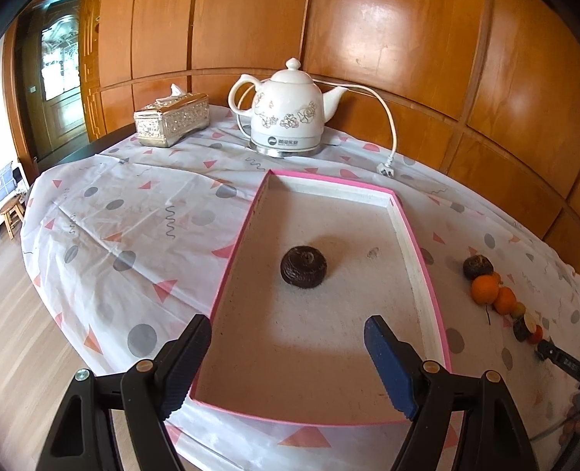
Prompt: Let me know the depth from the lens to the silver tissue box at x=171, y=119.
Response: 17 inches

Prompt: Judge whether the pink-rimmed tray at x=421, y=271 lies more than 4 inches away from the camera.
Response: yes

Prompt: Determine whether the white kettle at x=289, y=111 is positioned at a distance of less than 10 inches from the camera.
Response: no

